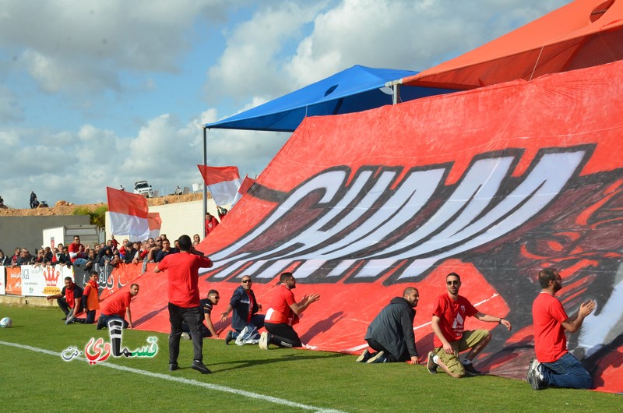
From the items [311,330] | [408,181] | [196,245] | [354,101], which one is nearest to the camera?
[311,330]

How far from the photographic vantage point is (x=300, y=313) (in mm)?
13633

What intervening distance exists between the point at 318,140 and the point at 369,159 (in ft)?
10.1

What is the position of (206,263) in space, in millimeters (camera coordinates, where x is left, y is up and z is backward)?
(1513, -827, -10406)

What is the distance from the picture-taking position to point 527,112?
16.0 m

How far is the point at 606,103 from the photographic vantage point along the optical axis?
47.9 ft

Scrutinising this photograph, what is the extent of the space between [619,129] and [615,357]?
20.9ft

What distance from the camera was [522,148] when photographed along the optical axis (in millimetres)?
15523

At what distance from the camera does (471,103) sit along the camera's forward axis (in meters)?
17.6

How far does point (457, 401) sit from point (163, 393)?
11.2ft

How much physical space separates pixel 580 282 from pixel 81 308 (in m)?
13.8

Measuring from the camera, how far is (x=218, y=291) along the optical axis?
16.9 meters

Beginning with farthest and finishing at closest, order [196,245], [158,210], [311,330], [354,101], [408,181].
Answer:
1. [158,210]
2. [354,101]
3. [196,245]
4. [408,181]
5. [311,330]

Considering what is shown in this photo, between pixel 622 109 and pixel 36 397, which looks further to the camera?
pixel 622 109

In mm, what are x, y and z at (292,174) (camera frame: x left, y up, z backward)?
(576, 953, -21766)

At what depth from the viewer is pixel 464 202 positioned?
15492mm

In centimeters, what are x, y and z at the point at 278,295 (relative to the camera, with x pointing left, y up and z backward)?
(60, -161, -1300)

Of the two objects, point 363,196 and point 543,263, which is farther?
point 363,196

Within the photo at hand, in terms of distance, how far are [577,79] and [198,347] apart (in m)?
10.3

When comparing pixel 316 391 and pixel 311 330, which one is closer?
pixel 316 391

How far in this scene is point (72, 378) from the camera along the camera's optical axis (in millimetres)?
9734

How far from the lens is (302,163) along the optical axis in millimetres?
22031

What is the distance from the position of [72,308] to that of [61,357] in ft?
26.6
